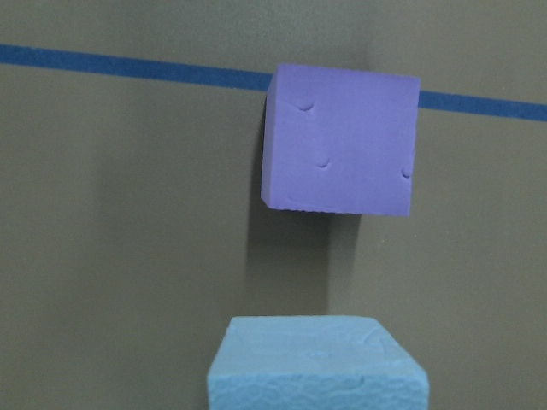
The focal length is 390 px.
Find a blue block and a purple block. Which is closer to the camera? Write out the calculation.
Blue block: at (316, 364), depth ≈ 11.8 cm
Purple block: at (340, 141), depth ≈ 16.4 cm
Compare the depths: 11.8 < 16.4
Closer: blue block
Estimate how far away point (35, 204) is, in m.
0.211
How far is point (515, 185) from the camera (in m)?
0.238
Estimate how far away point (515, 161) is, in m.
0.236
